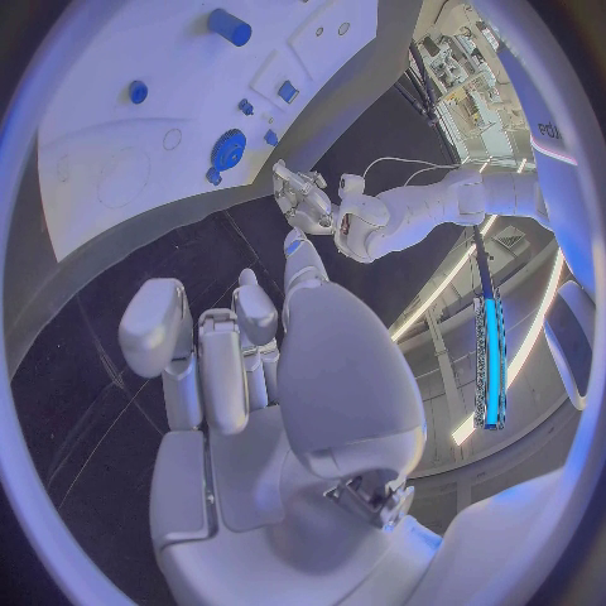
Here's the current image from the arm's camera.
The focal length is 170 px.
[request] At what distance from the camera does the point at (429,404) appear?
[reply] 2191 millimetres.
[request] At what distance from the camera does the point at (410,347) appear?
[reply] 2697 millimetres.
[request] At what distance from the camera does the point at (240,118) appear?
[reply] 182 millimetres.
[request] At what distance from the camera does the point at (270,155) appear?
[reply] 350 millimetres.
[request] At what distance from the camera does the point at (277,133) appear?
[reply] 285 millimetres.
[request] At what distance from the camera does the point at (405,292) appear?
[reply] 1187 millimetres.
